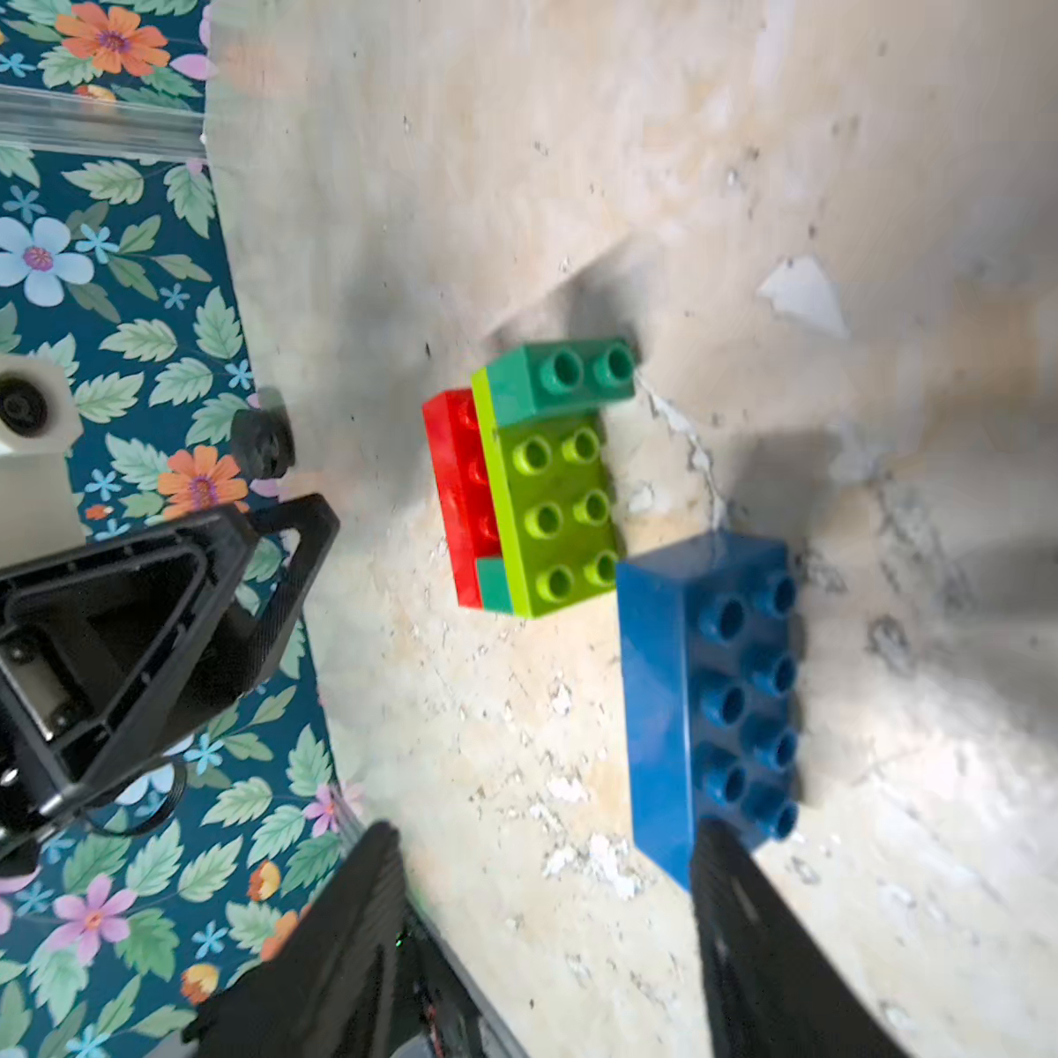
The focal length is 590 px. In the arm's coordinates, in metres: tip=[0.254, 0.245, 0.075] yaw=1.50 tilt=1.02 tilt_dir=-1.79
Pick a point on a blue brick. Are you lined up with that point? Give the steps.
Blue brick: at (704, 592)
Where the gripper would land, going straight down: (709, 758)
Offset right in the image ≈ -0.007 m
Offset up in the image ≈ 0.030 m
Image right, in the arm's axes = (cos(yaw), sin(yaw)) = (cos(1.50), sin(1.50)) = (0.071, 0.997)
Image up, in the arm's axes = (-sin(yaw), cos(yaw)) = (-0.997, 0.071)
Move = offset right × image right + offset up × image up = -0.007 × (0.071, 0.997) + 0.030 × (-0.997, 0.071) = (-0.030, -0.005) m
Target = tip + move = (0.254, 0.245) + (-0.030, -0.005) = (0.224, 0.240) m
Length of the move = √((-0.030)² + (-0.005)²) = 0.030 m
Lined up (within 0.02 m)? 0.030 ≥ 0.02, so no
